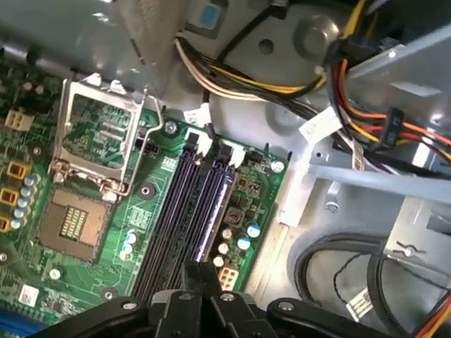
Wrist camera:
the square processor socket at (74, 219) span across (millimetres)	42
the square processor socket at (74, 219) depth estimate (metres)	0.226
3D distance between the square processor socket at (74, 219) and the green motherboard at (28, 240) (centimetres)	3.5
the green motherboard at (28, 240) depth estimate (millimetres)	228
